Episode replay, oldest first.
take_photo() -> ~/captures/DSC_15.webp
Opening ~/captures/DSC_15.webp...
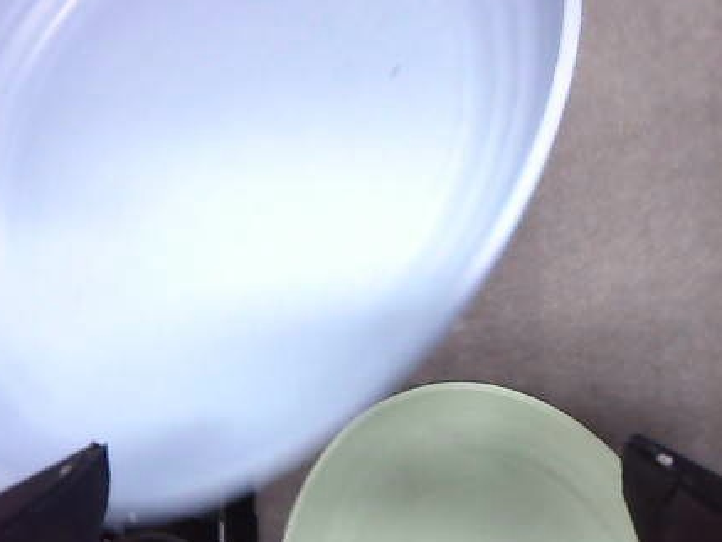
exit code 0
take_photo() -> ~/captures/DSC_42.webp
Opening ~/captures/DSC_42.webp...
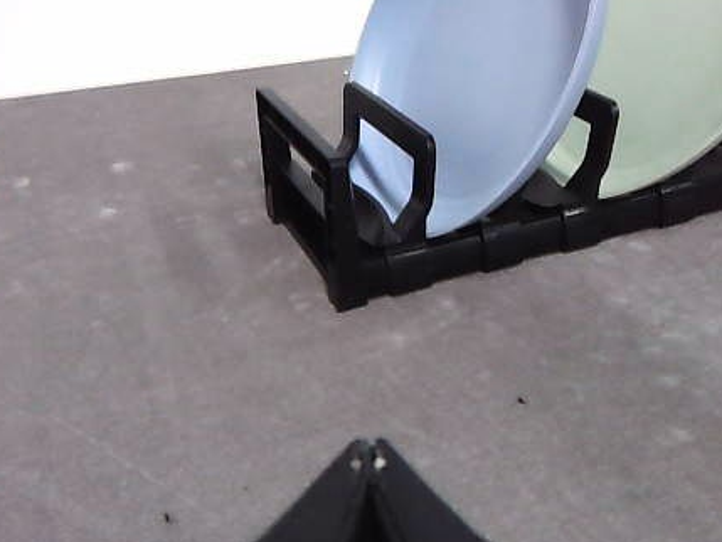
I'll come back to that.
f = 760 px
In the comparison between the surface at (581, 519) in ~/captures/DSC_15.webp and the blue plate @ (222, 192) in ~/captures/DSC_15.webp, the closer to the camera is the blue plate @ (222, 192) in ~/captures/DSC_15.webp.
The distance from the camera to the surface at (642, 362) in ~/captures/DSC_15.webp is 12 inches.
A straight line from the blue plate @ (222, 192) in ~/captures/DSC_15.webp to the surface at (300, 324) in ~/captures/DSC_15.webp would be 2 inches long.
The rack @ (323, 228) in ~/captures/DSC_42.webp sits 15 inches from the camera.
